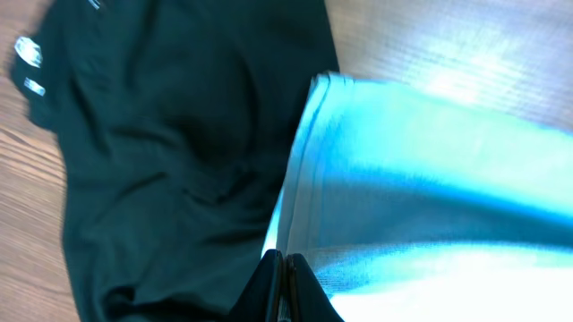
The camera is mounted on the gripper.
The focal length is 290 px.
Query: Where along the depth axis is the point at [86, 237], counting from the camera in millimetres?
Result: 275
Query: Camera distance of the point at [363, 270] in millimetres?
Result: 215
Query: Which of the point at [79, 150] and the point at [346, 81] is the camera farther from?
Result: point at [79, 150]
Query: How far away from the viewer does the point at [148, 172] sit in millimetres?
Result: 232
